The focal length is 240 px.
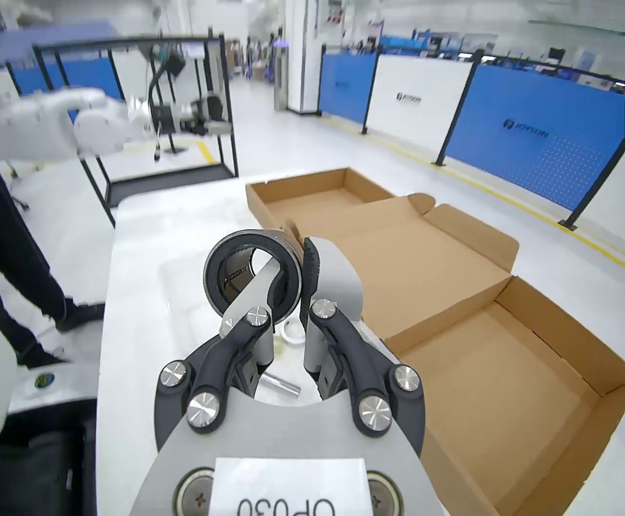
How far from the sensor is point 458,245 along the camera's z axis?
44.0 centimetres

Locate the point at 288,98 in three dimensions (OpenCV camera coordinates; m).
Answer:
(-0.123, -3.053, 4.606)

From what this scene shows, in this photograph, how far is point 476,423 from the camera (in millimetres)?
274

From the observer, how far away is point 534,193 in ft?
6.67

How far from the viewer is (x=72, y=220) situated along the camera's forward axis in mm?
1798

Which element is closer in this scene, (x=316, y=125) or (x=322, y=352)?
(x=322, y=352)

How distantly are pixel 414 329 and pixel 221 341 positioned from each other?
0.31 meters

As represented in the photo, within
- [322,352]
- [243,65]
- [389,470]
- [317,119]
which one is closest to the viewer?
[389,470]

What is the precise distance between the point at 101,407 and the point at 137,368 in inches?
2.13

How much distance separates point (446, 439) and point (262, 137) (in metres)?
3.64

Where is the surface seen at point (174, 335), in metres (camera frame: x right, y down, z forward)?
(-0.179, 0.123, 0.356)

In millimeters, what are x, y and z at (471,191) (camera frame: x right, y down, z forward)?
(1757, -613, 2229)

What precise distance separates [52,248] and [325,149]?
277.7 centimetres

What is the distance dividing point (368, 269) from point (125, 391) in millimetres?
377

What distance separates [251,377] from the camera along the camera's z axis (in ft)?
0.29

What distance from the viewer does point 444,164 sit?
8.937 ft

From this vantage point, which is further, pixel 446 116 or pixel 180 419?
pixel 446 116

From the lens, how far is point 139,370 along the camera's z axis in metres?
0.32

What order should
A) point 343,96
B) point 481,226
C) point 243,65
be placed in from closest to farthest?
1. point 481,226
2. point 343,96
3. point 243,65

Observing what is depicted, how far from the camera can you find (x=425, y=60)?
249.4 centimetres

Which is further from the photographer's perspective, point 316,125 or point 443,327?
point 316,125

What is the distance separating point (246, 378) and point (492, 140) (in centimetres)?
314.3

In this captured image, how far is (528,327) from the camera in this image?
1.218ft
